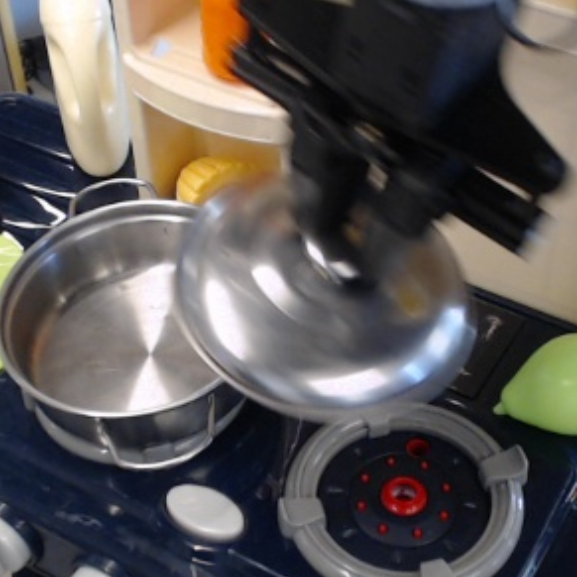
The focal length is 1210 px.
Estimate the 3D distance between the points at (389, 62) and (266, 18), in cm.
4.3
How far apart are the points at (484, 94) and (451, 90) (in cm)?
1.4
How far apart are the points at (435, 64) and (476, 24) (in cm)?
1.5
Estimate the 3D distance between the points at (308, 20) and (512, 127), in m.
0.062
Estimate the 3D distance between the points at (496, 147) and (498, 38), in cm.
3.2
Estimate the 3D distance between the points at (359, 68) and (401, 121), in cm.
1.7
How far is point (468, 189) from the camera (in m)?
0.319
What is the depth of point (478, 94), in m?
0.314
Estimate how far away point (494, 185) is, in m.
0.321
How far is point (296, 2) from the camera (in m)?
0.323
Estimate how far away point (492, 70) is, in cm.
31.9
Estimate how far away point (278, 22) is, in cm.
31.7
